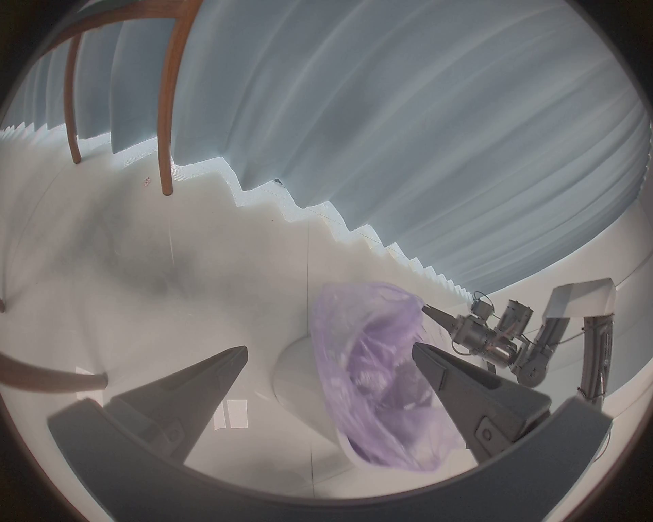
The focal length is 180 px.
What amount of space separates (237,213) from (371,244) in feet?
1.809

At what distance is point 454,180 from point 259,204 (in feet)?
2.132

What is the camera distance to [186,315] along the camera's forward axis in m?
0.271

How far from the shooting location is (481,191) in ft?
1.473

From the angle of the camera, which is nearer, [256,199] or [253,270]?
[253,270]

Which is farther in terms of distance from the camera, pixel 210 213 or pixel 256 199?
pixel 256 199

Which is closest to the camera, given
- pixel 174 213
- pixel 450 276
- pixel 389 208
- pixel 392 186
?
pixel 174 213

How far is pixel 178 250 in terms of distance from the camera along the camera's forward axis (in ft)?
1.002

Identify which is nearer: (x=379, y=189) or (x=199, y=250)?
(x=199, y=250)

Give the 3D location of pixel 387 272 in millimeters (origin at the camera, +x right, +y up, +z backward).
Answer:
(272, -47, -747)

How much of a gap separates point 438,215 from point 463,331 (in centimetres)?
47.2

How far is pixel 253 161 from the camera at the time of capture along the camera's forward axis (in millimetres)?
365

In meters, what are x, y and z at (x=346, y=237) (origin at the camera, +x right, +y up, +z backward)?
(0.077, 0.096, -0.672)

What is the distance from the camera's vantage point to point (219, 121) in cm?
32.2

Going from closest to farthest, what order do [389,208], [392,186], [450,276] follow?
[392,186] < [389,208] < [450,276]

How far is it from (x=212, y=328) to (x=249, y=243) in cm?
21.9

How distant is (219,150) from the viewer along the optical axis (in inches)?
15.86

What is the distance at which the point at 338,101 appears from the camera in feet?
1.050

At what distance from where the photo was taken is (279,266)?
0.445 metres

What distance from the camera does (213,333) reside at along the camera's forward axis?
0.950 ft

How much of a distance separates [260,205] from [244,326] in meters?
0.342

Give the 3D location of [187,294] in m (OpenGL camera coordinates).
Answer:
(-0.272, -0.064, -0.288)

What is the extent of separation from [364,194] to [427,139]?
0.254m
